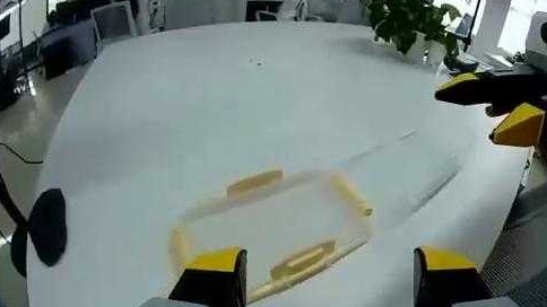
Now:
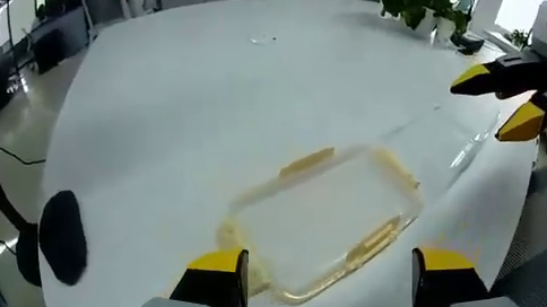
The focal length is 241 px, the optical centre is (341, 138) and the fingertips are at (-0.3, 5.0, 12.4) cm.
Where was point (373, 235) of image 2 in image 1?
[298, 256]
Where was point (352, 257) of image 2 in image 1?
[277, 276]
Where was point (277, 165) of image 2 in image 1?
[228, 183]
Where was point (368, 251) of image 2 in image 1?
[297, 271]
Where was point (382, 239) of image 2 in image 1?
[313, 262]
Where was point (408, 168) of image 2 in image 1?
[361, 195]
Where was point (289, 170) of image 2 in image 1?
[236, 190]
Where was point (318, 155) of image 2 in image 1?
[264, 176]
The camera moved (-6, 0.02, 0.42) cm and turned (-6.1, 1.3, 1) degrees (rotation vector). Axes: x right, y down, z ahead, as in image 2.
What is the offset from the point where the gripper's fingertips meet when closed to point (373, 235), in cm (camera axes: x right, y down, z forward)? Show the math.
In image 1: (298, 256)
Lens distortion: too large to triangulate
Estimated depth ~ 17.0 cm
Right of the camera ~ 2.4 cm
Down from the camera ~ 7.3 cm
Offset = (right, down, depth) - fingertips = (2.4, 7.3, 17.0) - (-0.3, 5.0, 12.4) = (2.7, 2.3, 4.6) cm
Between the fingers? no
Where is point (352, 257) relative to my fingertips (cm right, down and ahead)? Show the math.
In image 1: (277, 276)
Lens distortion: too large to triangulate
Estimated depth ~ 16.4 cm
Right of the camera ~ 0.8 cm
Down from the camera ~ 8.9 cm
Offset = (right, down, depth) - fingertips = (0.8, 8.9, 16.4) - (-0.3, 5.0, 12.4) = (1.1, 3.9, 4.0) cm
Between the fingers? no
